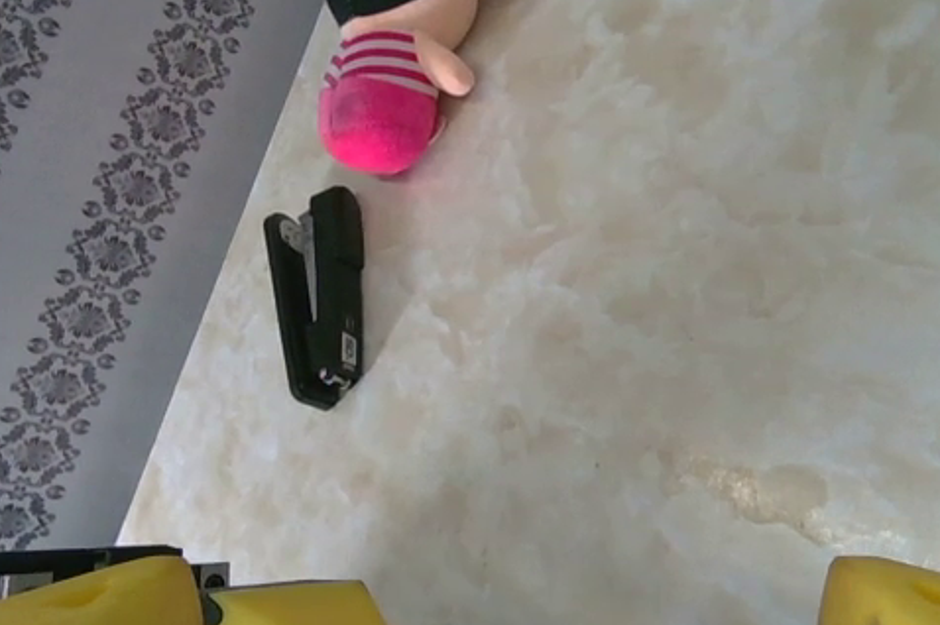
The span of the stapler at pixel [315, 248] from edge to edge is 5.7 cm.
